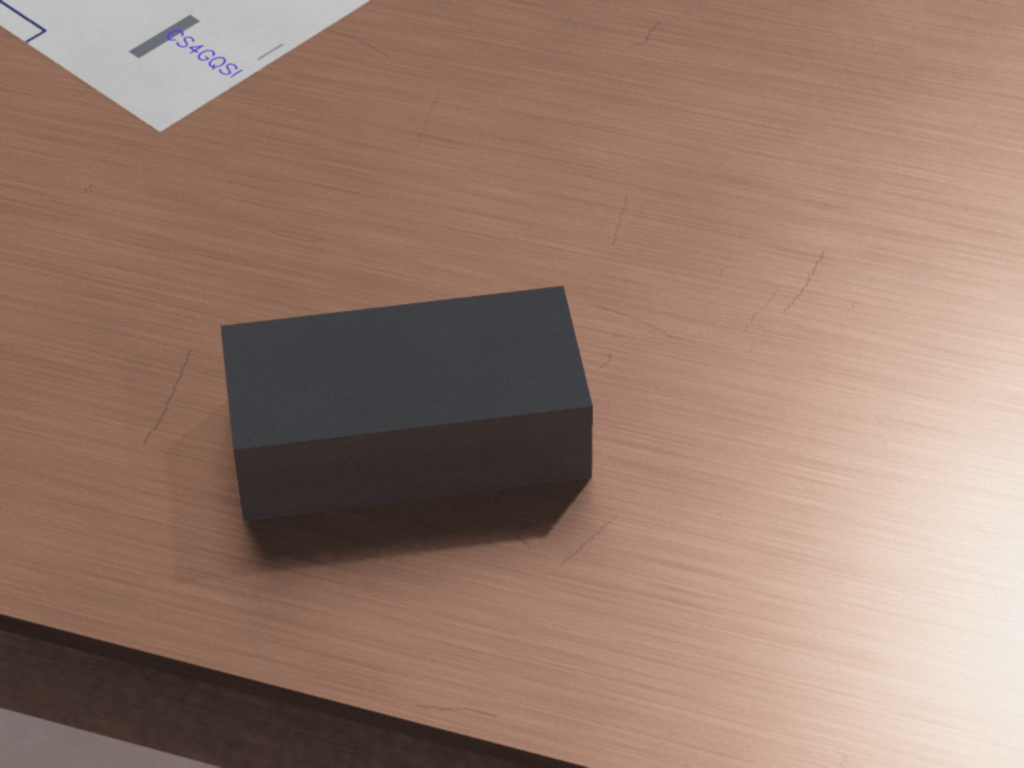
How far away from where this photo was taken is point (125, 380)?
50.8 cm

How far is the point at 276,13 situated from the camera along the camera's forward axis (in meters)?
0.59

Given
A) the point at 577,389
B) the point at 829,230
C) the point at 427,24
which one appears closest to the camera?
the point at 577,389

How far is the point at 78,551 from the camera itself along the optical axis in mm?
477

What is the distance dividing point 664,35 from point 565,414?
0.14 metres

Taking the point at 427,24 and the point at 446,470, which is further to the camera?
the point at 427,24

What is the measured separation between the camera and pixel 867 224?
0.54 m

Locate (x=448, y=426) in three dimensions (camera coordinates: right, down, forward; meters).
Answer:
(-0.012, 0.008, 0.471)

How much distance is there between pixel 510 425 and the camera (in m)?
0.47

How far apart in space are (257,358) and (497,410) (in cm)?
4.8

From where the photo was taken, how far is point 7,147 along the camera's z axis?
0.56 metres

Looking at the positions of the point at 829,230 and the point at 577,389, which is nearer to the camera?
the point at 577,389

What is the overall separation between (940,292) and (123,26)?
20.3 cm

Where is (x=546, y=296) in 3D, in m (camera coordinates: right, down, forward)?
(0.007, -0.017, 0.494)

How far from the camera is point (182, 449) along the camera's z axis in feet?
1.62

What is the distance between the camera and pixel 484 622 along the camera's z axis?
46.3cm

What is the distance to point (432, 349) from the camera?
0.48 m

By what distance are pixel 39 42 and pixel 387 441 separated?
6.66 inches

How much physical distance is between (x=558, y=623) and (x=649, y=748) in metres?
0.03

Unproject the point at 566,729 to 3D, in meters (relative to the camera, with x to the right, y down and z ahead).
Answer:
(0.010, 0.061, 0.446)

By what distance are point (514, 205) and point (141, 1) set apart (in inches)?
4.53

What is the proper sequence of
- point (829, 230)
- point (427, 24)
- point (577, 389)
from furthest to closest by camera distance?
point (427, 24) → point (829, 230) → point (577, 389)
